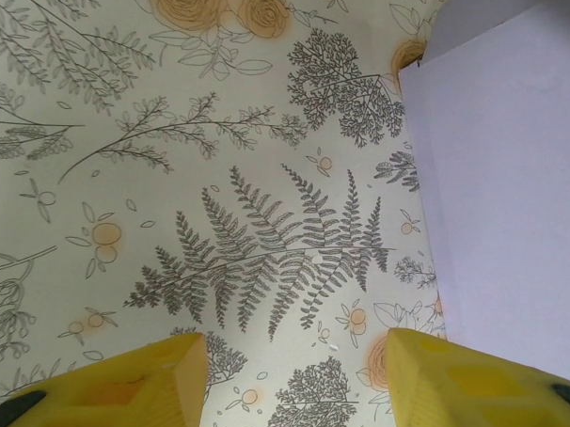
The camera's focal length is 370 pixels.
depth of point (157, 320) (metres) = 0.192
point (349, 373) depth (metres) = 0.235
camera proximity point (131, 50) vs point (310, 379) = point (131, 50)
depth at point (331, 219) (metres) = 0.224
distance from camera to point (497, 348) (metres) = 0.222
